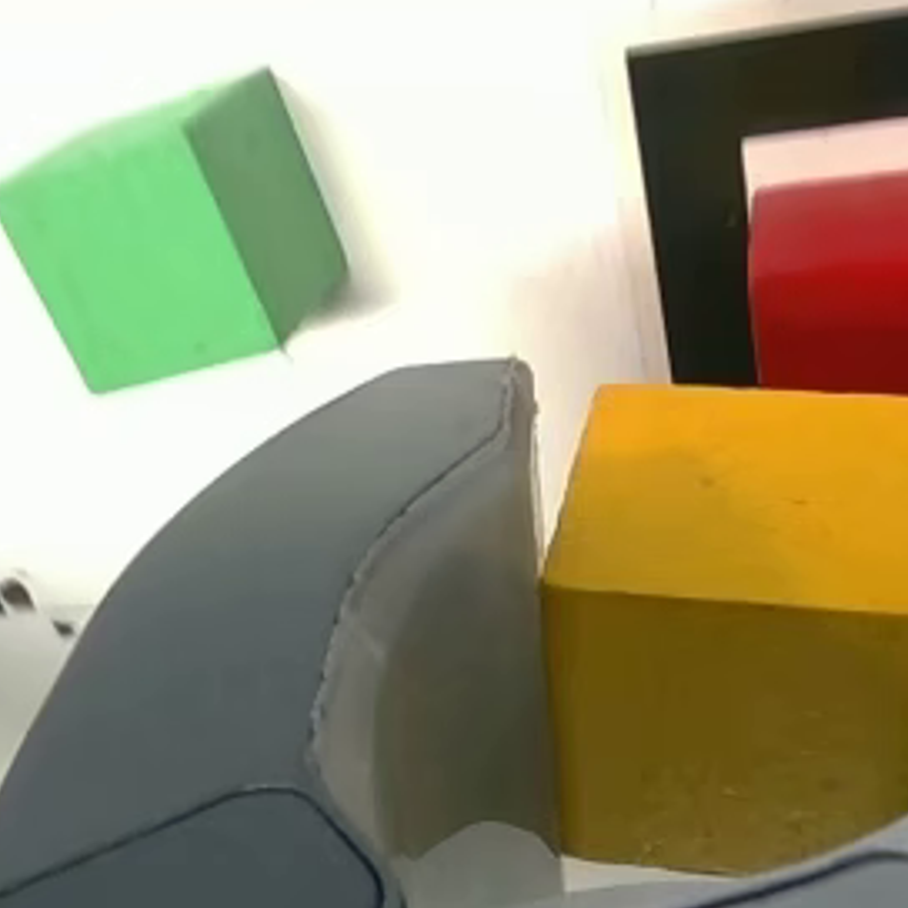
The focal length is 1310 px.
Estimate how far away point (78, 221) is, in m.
0.213
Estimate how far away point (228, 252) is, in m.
0.211
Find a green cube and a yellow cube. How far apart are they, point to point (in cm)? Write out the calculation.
Green cube: pixel (175, 238), depth ~ 21.1 cm
Yellow cube: pixel (686, 709), depth ~ 12.0 cm
Difference across the image ~ 9.4 cm
Depth difference = 21.1 - 12.0 = 9.1 cm
Distance = sqrt(difference across the image**2 + depth difference**2) = sqrt(9.4**2 + 9.1**2) = 13.1 cm
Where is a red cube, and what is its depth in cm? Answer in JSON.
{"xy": [879, 272], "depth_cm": 19.6}
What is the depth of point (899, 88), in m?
0.219
